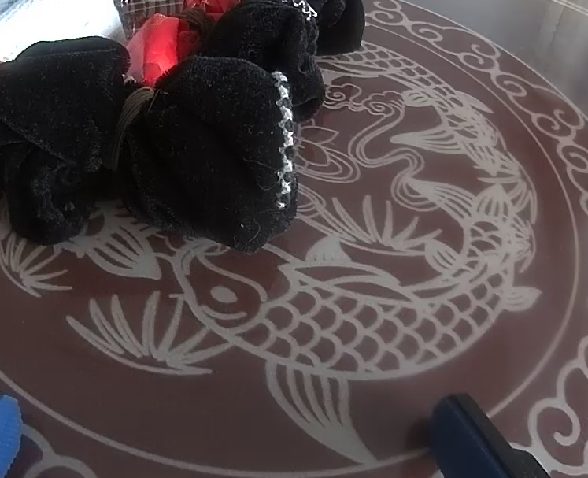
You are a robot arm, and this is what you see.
**Which is the far one, the point at <24, 327> or the point at <22, 470>?**
The point at <24, 327>

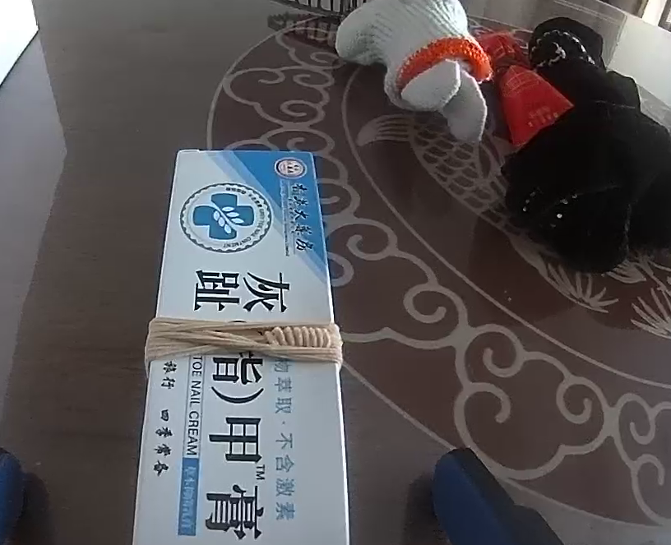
**Which is the far one, the point at <340, 294> or the point at <376, 69>?**
The point at <376, 69>

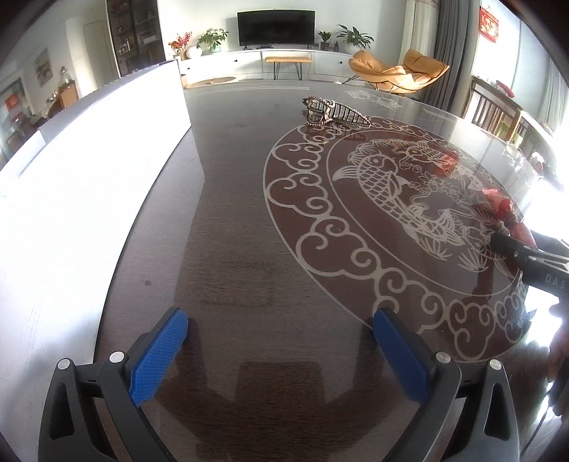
**Which is the far one, the point at <320, 413> or the point at <467, 272>?**
The point at <467, 272>

